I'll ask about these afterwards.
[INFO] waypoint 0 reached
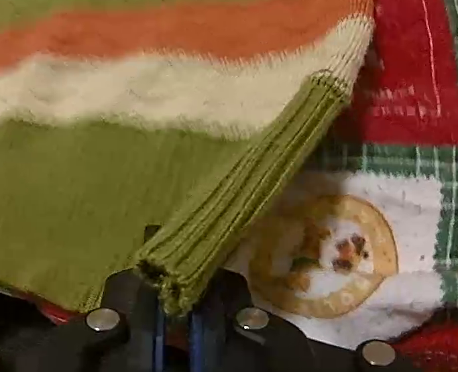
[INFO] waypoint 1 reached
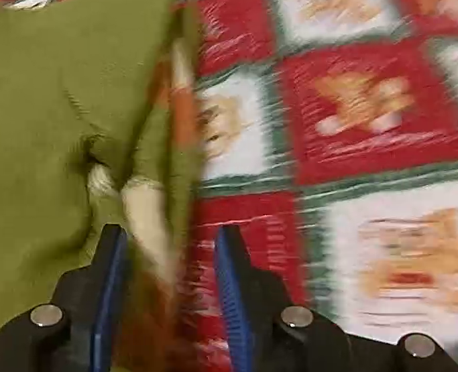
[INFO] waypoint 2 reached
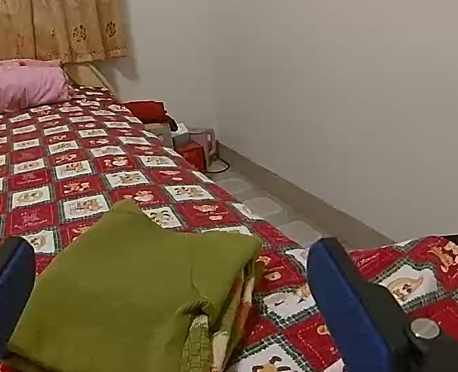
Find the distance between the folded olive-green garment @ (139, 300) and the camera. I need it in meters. 0.350
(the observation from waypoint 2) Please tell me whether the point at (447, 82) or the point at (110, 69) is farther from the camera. point at (110, 69)
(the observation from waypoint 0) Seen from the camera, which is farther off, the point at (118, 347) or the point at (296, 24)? point at (296, 24)
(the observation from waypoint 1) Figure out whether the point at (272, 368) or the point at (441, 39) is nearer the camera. point at (272, 368)
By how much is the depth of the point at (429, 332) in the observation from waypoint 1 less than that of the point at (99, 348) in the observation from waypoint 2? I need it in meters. 0.183
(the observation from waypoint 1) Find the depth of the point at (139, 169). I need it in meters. 0.165
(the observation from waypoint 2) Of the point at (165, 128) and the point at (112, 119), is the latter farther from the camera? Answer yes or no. no
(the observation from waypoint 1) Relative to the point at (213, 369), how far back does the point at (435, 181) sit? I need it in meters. 0.034
